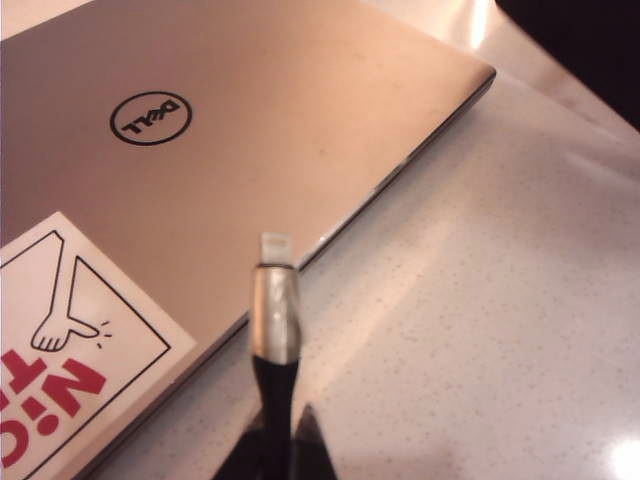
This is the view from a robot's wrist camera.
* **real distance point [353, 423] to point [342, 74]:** 184 mm.
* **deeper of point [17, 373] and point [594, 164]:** Point [594, 164].
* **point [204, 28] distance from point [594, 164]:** 241 mm.
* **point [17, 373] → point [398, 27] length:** 268 mm.
